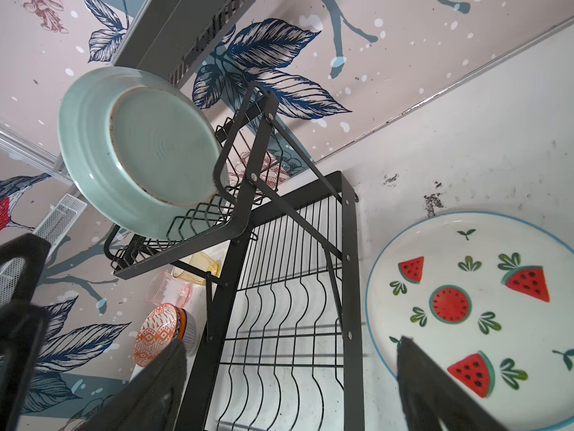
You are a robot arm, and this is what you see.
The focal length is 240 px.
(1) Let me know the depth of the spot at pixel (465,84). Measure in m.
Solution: About 0.424m
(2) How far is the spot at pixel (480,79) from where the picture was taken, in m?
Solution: About 0.408m
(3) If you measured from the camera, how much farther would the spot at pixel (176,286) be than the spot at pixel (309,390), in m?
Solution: About 0.402m
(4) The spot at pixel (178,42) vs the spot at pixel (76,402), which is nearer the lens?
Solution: The spot at pixel (178,42)
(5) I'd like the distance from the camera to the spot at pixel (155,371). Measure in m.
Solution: About 0.078m
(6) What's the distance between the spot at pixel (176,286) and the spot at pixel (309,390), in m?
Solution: About 0.541m
